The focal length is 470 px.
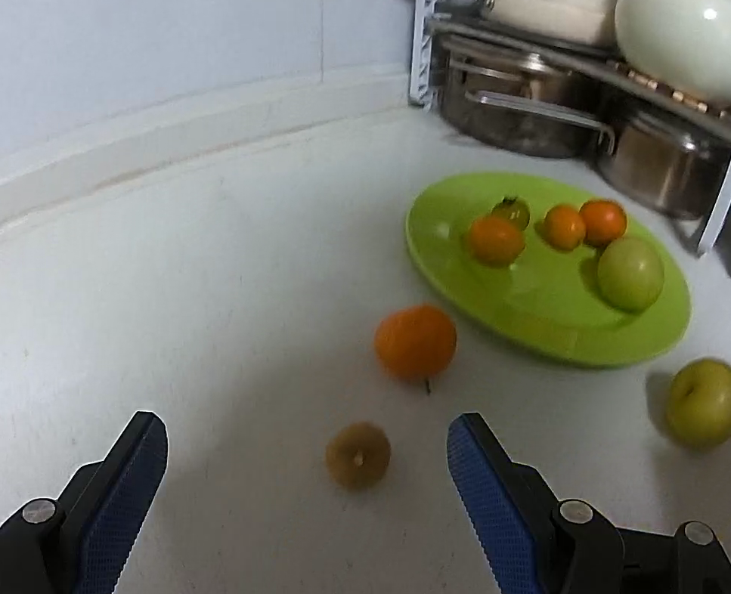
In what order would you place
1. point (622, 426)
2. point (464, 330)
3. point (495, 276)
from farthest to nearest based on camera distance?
point (495, 276) → point (464, 330) → point (622, 426)

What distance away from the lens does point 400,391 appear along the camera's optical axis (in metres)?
0.232

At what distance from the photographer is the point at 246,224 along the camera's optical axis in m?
0.341

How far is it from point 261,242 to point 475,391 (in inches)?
7.12

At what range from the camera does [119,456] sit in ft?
0.272

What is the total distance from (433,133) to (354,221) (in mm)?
220

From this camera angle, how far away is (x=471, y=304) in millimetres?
259

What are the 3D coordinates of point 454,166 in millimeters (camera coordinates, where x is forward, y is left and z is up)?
(442, -90, 127)

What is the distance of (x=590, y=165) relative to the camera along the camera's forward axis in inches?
19.11

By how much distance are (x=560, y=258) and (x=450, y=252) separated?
91 millimetres

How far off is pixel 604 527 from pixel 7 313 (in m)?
0.340

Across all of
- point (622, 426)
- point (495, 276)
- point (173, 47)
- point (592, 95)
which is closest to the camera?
point (622, 426)

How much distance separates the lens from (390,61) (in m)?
0.533

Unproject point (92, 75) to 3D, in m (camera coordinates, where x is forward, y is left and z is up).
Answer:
(0.330, 0.238, 0.201)

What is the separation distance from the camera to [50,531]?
0.192 feet

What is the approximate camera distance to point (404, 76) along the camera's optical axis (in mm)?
543

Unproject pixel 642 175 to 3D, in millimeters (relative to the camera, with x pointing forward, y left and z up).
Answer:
(403, -287, 121)

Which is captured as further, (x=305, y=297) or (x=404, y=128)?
(x=404, y=128)

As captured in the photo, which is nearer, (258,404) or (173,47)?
(258,404)

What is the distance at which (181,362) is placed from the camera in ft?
0.772

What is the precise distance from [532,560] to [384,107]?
0.557 meters

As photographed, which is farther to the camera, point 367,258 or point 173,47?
point 173,47

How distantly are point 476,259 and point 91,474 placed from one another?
275mm
